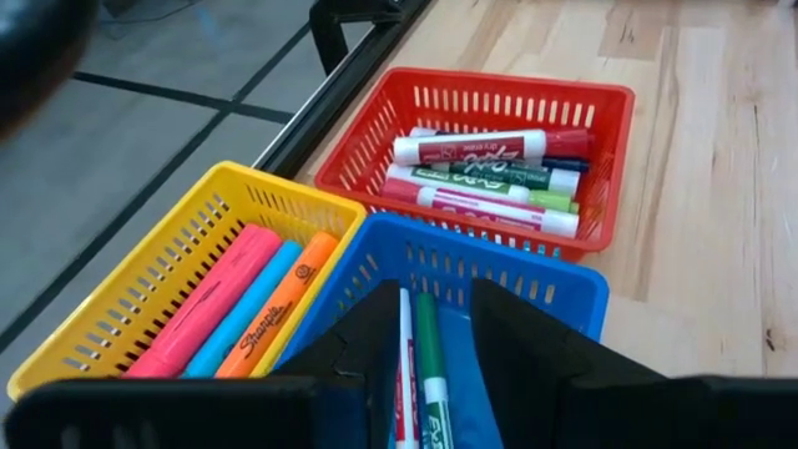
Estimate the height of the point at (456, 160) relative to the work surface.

1.0 inches

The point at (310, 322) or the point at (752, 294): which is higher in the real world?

The point at (310, 322)

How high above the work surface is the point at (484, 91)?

1.8 inches

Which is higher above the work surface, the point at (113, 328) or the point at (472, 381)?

The point at (113, 328)

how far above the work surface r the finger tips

4.4 inches

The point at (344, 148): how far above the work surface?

2.1 inches

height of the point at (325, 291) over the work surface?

2.2 inches

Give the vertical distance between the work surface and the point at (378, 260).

1.5 inches

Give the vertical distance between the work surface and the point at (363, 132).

1.9 inches

